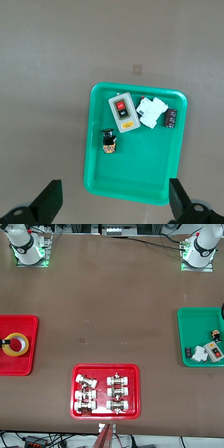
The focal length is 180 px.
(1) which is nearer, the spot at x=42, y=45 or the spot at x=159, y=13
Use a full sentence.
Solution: Between the spot at x=42, y=45 and the spot at x=159, y=13, the one closer to the camera is the spot at x=159, y=13.
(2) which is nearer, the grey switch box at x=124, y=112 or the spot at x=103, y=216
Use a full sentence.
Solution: Between the grey switch box at x=124, y=112 and the spot at x=103, y=216, the one closer to the camera is the grey switch box at x=124, y=112.
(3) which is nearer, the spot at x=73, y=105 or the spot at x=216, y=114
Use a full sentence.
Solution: Between the spot at x=73, y=105 and the spot at x=216, y=114, the one closer to the camera is the spot at x=216, y=114.
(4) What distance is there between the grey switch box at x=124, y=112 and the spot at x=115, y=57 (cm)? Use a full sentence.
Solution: The grey switch box at x=124, y=112 and the spot at x=115, y=57 are 16.1 centimetres apart.
